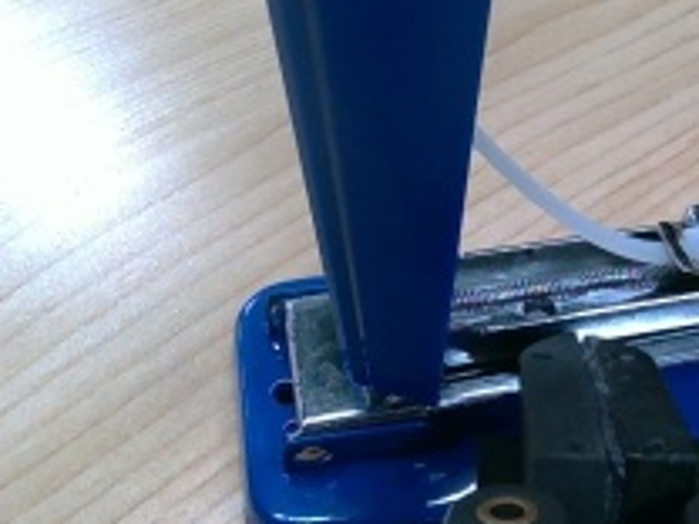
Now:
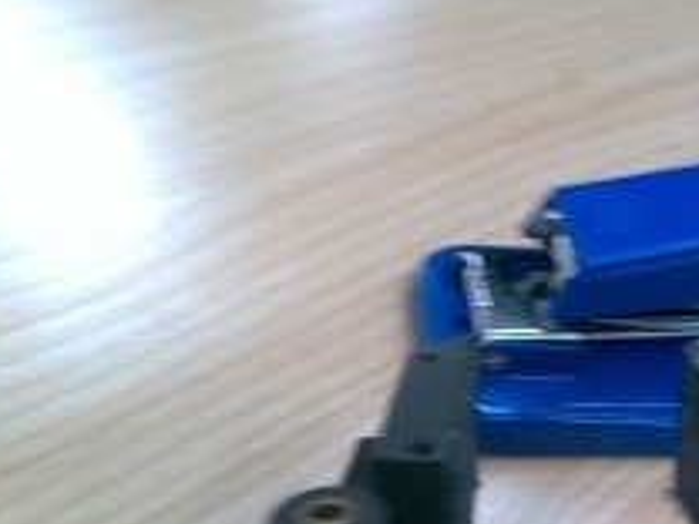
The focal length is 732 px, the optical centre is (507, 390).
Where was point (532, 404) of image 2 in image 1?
[377, 500]
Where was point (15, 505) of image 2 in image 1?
out of view
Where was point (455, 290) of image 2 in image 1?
[281, 347]
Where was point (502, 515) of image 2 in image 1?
out of view
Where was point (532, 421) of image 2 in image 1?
out of view
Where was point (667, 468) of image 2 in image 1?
out of view
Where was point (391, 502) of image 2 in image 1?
on the gripper
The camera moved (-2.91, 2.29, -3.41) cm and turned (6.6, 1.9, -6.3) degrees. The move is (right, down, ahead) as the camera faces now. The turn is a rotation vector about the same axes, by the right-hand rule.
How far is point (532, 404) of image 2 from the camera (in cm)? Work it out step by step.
Match in image 1: (377, 500)
Lens distortion: small
Corrected for the turn = (377, 500) rotated by (-6.6, -1.9, 6.3) degrees = (332, 572)
Disparity in x = 332 - 532 = -200 px
Pixels from centre = 332 - 507 = -175 px
Depth = (focal length * move right - pixels from centre * move ahead) / disparity = (732 * (-2.91) - (-175) * (-3.41)) / (-200) = (-2130.12 - 596.75) / (-200) = -2726.87 / (-200) = 13.6 cm
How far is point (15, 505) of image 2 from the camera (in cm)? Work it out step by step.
Match in image 1: out of view, so can't triangulate
Estimated depth ≈ 11.4 cm
